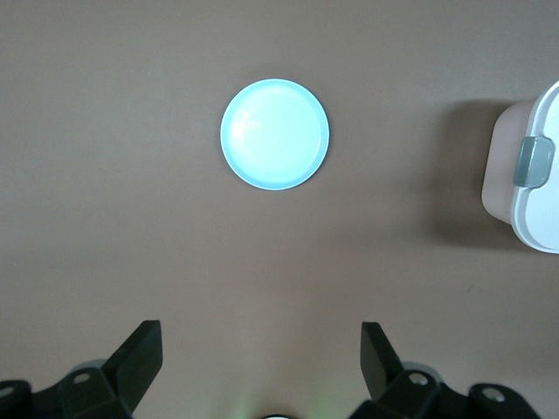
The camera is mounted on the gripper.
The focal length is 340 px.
What distance is the surface at [514, 221] from the camera at? -> roughly 46.3 cm
Tell me the distance between the surface at [274, 174] and the surface at [337, 244]. -> roughly 17.4 cm
the camera and the surface at [106, 158] more than 100 cm apart? -> no
From this vantage point, how far off is the surface at [69, 54]? -> roughly 57.8 cm
How distant is the surface at [272, 252] from the surface at [369, 104]? -> roughly 31.2 cm
is the camera less than 100 cm away from the surface at [337, 244] -> yes
Checking: how far is the surface at [274, 174] from my camera right now? -> roughly 59.9 cm
The surface at [272, 252] — depth? -> roughly 63.3 cm
